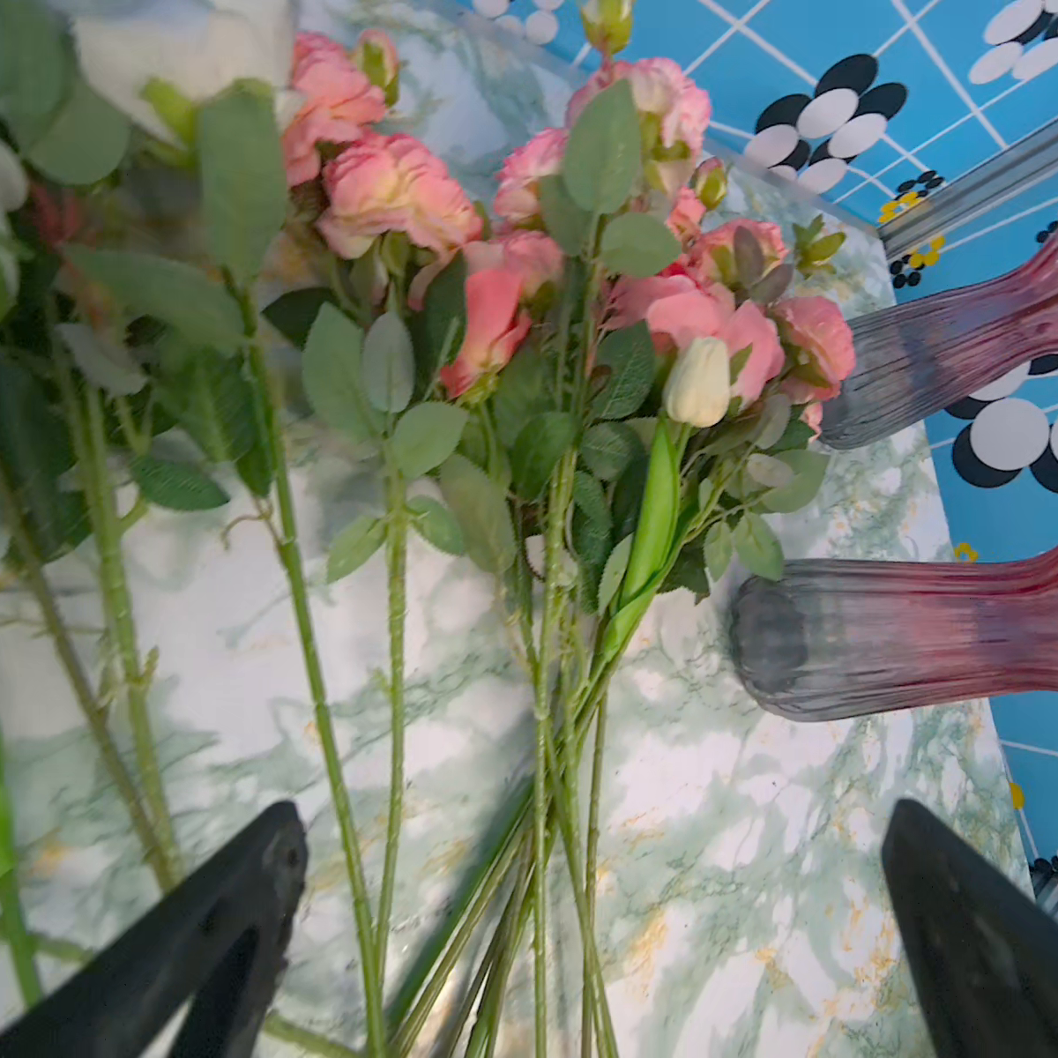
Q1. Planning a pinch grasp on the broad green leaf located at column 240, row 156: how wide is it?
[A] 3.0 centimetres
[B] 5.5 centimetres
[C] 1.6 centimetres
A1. [A] 3.0 centimetres

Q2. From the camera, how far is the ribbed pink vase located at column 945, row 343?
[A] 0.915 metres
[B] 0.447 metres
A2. [B] 0.447 metres

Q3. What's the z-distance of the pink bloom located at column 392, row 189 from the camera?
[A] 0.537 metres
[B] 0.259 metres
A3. [B] 0.259 metres

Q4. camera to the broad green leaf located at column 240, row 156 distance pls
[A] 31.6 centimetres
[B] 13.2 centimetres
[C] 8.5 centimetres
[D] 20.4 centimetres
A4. [D] 20.4 centimetres

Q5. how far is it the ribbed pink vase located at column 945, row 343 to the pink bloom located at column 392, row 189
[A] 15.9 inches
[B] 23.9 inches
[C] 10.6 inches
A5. [A] 15.9 inches

